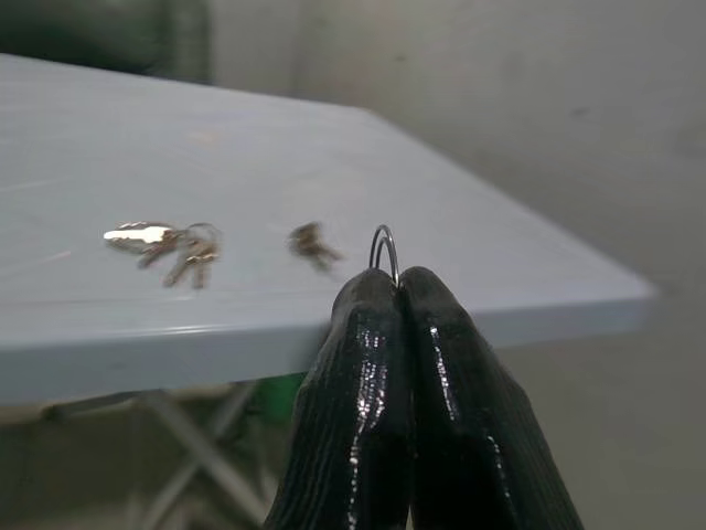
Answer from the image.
Input: Depth ordering question: the spot at pixel 38,444 in front of the spot at pixel 211,296 relative to the camera?
Output: no
Input: Depth ordering question: the spot at pixel 216,298 in front of the spot at pixel 306,114 relative to the camera?
Output: yes
Input: Depth ordering question: the spot at pixel 487,266 in front of the spot at pixel 440,380 relative to the camera?
Output: no
Input: Range to the spot at pixel 246,198?
Output: 16 in
Input: how far apart the spot at pixel 487,266 and the spot at pixel 440,380
Output: 14 in
